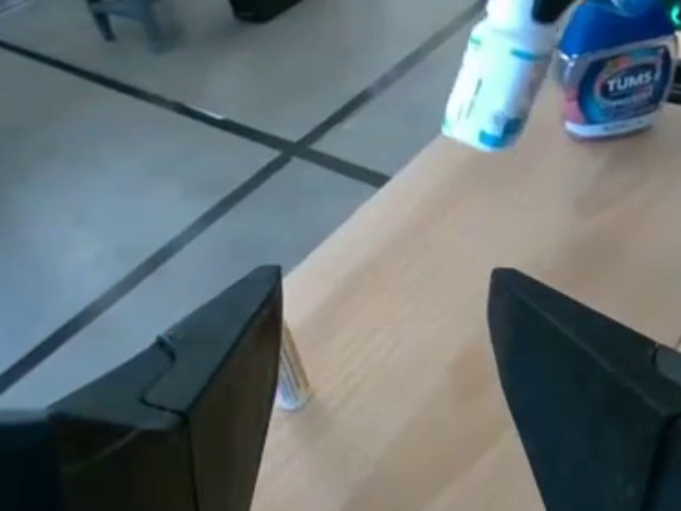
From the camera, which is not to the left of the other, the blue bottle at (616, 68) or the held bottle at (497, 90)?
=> the blue bottle
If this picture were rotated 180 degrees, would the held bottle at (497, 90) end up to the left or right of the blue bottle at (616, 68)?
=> right
